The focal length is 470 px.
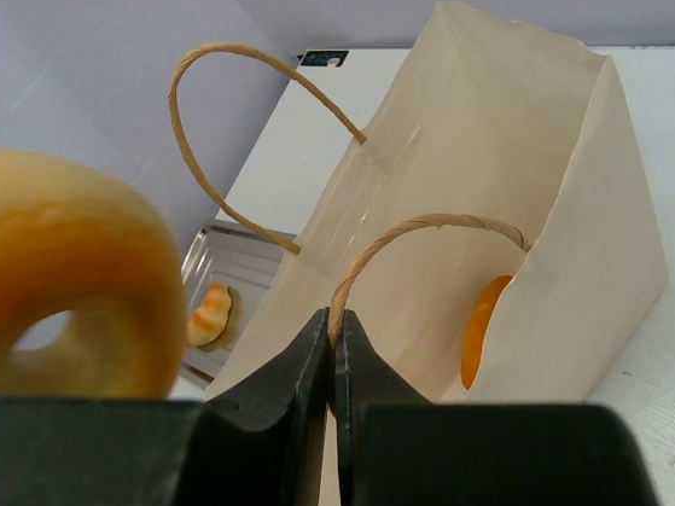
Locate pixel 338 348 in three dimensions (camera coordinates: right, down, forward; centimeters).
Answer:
(0.0, 2.2, 11.1)

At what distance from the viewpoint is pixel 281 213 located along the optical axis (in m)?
0.771

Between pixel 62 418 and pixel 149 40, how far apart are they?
848 millimetres

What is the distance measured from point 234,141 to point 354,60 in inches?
10.56

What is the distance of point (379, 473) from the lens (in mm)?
32

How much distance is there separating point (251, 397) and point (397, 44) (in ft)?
2.581

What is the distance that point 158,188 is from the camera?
2.706 feet

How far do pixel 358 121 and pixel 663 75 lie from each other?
0.409 m

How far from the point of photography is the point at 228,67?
34.05 inches

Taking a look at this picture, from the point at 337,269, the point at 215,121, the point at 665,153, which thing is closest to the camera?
the point at 337,269

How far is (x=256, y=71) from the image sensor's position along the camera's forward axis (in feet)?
2.974

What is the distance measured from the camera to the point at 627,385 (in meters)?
0.412

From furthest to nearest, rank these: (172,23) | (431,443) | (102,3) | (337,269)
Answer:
(172,23)
(102,3)
(337,269)
(431,443)

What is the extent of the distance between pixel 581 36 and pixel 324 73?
0.428m

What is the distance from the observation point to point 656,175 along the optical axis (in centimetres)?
46.9

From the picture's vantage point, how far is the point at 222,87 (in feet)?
2.842

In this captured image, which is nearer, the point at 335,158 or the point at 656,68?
the point at 656,68

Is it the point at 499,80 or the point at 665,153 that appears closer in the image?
the point at 499,80

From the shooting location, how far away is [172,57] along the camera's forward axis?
79.0cm

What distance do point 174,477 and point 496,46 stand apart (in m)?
0.268

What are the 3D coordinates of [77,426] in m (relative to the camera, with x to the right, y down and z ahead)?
(-0.019, 0.013, 0.034)

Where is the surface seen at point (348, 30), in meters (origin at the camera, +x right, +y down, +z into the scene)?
(0.019, -0.371, 0.800)
